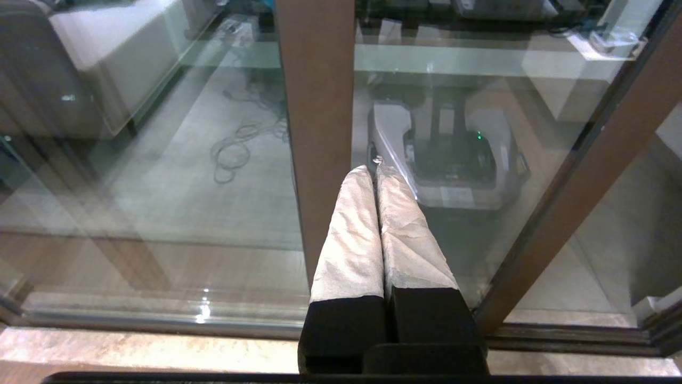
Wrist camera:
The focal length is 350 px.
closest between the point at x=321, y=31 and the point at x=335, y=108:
the point at x=321, y=31
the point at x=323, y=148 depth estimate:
0.445 meters
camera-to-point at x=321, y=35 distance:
0.341 meters
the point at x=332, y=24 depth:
0.333 meters
